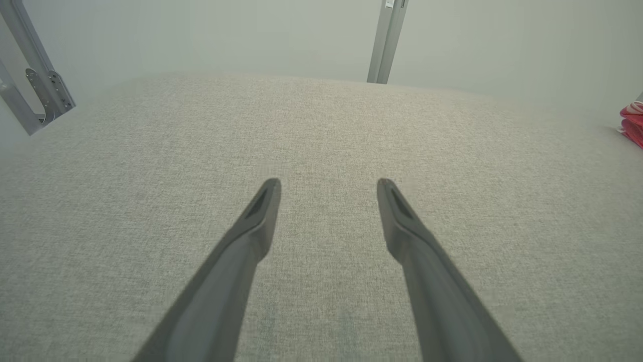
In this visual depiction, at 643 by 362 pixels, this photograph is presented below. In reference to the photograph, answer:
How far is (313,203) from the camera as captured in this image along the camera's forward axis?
21.0 cm

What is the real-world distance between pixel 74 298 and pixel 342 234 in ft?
0.594

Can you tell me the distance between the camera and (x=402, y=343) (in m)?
0.149

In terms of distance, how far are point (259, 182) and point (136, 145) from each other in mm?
145

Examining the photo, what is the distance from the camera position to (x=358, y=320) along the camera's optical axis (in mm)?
154

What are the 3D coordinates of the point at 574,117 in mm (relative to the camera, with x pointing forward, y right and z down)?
(419, 453, -96)

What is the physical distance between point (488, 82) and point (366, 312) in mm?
911

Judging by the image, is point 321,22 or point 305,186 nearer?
point 305,186

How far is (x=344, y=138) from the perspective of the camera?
283 mm

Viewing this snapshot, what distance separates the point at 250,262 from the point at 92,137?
30.5cm

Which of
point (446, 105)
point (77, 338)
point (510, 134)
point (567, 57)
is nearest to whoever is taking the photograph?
point (77, 338)

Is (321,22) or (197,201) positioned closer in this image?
(197,201)

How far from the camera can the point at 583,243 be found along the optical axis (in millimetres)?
204

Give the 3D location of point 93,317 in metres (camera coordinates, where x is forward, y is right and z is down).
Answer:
(0.138, -0.138, 0.088)

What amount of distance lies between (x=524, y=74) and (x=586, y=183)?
714 mm

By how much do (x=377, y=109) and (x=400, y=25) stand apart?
497 millimetres

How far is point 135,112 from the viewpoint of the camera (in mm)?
306

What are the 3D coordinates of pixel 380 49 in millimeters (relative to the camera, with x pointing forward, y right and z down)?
(727, 174, -364)

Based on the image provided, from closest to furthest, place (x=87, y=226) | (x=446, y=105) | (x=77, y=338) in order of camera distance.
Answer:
(x=77, y=338)
(x=87, y=226)
(x=446, y=105)

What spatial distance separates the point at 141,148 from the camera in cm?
24.7

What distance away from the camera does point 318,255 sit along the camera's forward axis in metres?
0.178

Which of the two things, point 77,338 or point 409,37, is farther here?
point 409,37

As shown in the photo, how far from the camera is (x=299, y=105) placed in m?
0.340
